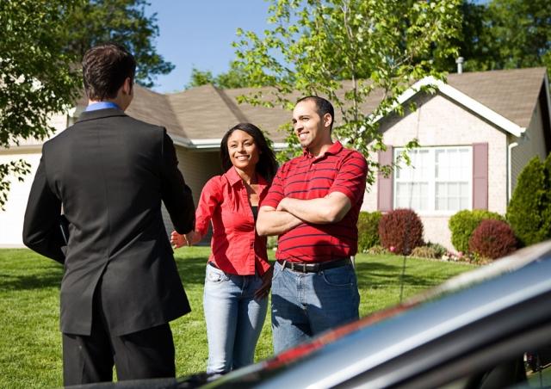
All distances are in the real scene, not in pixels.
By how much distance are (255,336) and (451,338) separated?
311 cm

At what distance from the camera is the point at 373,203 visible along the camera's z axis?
1953cm

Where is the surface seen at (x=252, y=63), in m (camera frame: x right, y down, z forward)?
(-0.35, -2.03, 10.88)

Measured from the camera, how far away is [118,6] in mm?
41875

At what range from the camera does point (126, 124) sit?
9.26ft

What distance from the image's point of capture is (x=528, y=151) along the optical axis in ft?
69.4

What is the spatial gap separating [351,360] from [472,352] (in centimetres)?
19

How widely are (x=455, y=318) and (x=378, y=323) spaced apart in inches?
9.7

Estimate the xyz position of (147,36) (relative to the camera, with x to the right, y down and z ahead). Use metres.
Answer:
(-7.84, -9.69, 43.25)

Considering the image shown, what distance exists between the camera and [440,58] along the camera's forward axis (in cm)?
1112

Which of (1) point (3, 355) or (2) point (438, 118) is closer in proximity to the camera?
(1) point (3, 355)

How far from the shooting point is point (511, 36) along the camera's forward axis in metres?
40.5

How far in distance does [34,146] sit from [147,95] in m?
6.31

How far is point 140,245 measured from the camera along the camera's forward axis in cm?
277

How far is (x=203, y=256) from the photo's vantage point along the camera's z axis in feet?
50.9

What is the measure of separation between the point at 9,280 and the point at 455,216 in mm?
10896

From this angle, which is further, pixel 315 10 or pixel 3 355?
pixel 315 10

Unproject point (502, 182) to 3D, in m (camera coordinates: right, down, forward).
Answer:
(5.83, -0.30, 18.11)

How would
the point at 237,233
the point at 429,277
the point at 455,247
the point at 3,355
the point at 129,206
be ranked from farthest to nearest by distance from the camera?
the point at 455,247 > the point at 429,277 > the point at 3,355 > the point at 237,233 > the point at 129,206

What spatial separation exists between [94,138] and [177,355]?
168 inches

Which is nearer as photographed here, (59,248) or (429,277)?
(59,248)

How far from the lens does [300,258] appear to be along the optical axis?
11.8 feet

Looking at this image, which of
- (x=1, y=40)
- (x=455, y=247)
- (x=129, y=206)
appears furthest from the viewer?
(x=455, y=247)
